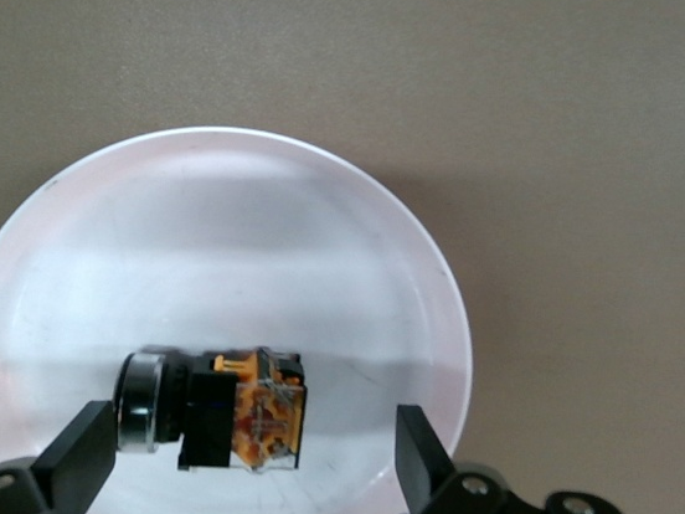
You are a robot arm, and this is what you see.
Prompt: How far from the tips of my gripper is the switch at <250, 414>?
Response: It measures 0.4 cm.

